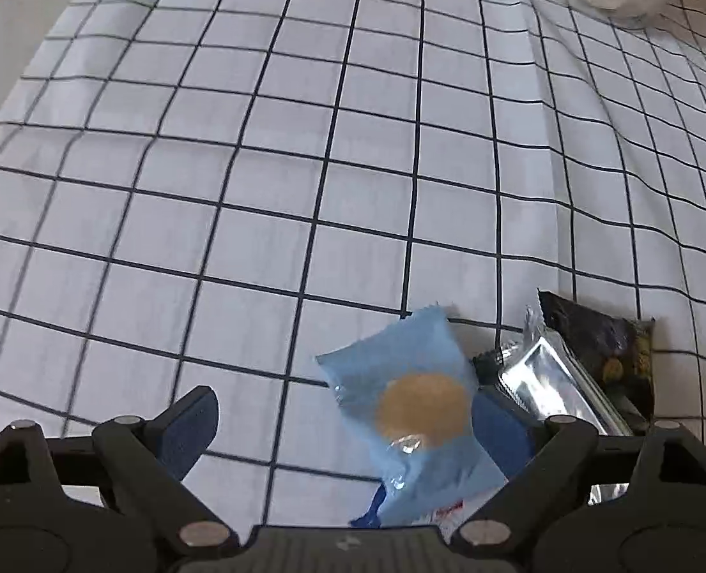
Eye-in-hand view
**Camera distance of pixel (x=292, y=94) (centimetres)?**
approx. 25.7 cm

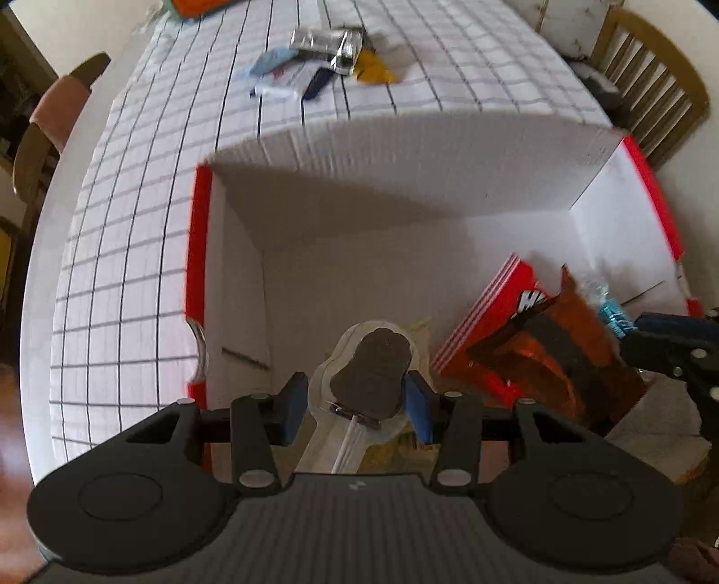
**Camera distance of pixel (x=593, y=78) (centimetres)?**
approx. 65.3 cm

